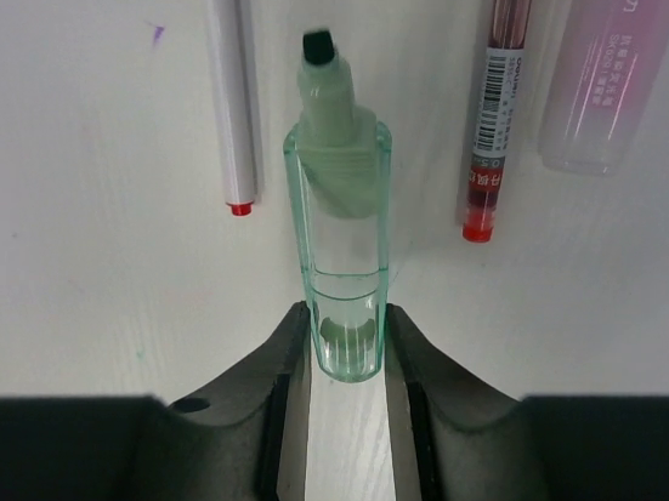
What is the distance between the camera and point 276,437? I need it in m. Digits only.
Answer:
0.067
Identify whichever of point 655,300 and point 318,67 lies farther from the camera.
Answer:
point 655,300
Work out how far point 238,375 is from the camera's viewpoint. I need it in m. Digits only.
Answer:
0.088
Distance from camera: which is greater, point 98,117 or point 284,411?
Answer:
point 98,117
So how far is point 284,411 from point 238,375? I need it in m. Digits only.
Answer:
0.019
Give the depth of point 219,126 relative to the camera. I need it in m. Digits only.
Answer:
0.151
